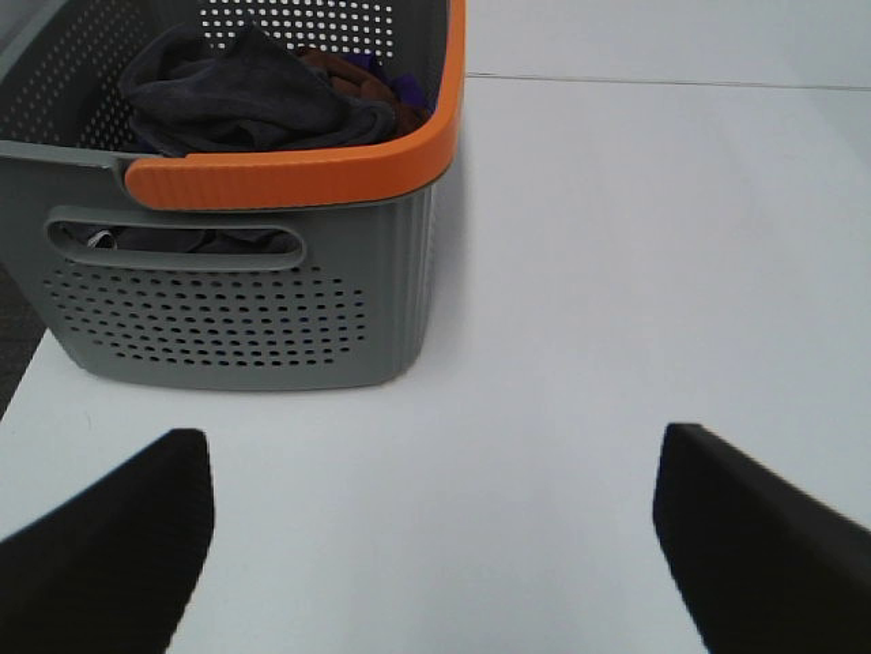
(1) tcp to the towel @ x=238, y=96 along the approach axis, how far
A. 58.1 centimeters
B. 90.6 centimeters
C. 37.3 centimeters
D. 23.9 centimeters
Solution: C
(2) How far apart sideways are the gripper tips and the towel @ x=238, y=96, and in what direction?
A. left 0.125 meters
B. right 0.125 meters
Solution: A
